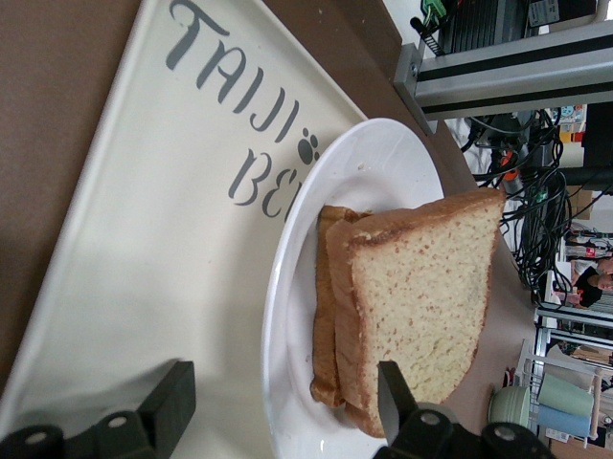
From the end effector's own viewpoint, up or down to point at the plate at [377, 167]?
up
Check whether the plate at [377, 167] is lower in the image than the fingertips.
no
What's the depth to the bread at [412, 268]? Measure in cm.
19 centimeters
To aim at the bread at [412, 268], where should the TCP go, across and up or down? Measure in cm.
right 6 centimeters; up 4 centimeters
